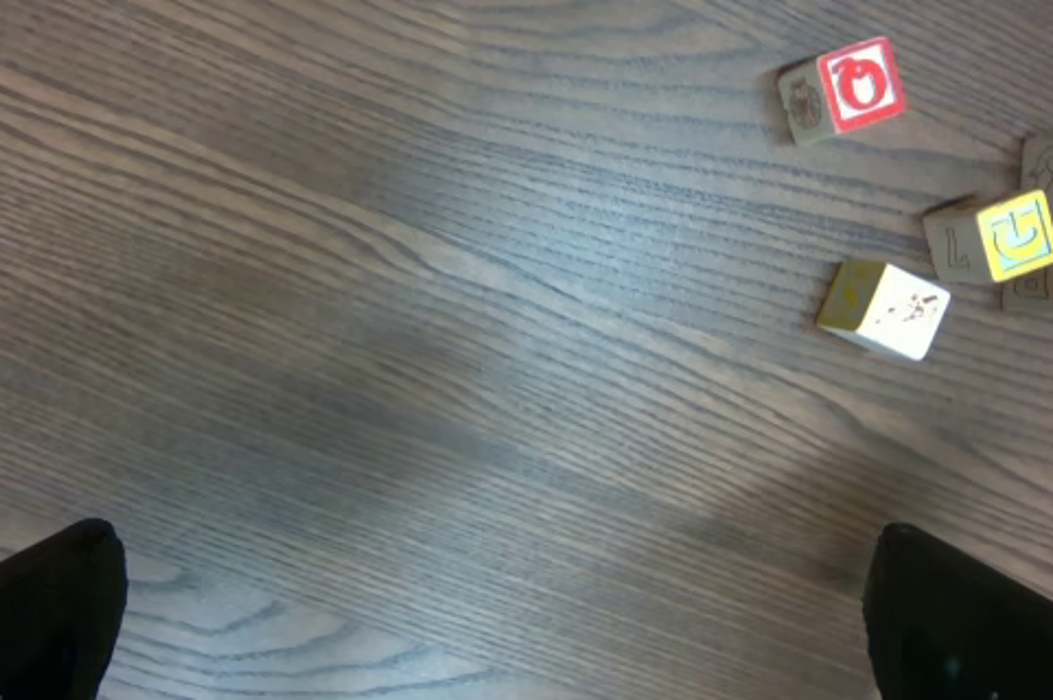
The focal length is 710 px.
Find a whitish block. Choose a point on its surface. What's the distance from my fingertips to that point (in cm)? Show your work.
Where the fingertips would meet: pixel (476, 562), depth ~ 9.5 cm
Whitish block: pixel (883, 307), depth ~ 27.2 cm
Ahead = object depth - fingertip depth = 27.2 - 9.5 = 17.7 cm
Right of the fingertips ~ 15.5 cm
Down from the fingertips ~ -3.5 cm
Distance = sqrt(ahead**2 + right**2 + down**2) = sqrt(17.7**2 + 15.5**2 + (-3.5)**2) = 23.8 cm
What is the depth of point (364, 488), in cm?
28.9
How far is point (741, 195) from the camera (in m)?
0.29
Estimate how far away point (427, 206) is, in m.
0.28
